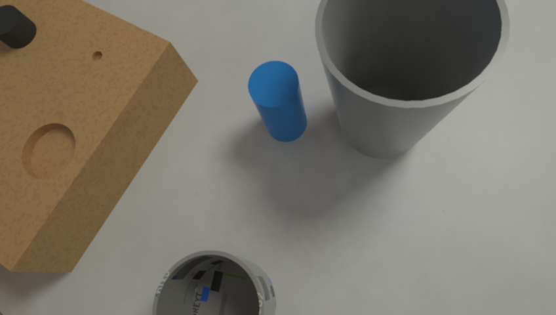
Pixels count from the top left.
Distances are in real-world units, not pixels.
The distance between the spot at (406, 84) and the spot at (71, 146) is 22.4 cm.
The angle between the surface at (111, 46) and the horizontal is 0 degrees.
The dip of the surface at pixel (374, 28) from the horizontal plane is 84 degrees.
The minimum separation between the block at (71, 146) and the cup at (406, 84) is 10.8 cm.
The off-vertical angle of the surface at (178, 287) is 2 degrees.
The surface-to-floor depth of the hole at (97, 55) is 0.4 cm.
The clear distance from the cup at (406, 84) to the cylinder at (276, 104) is 1.8 cm.
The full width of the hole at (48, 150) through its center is 3.7 cm.
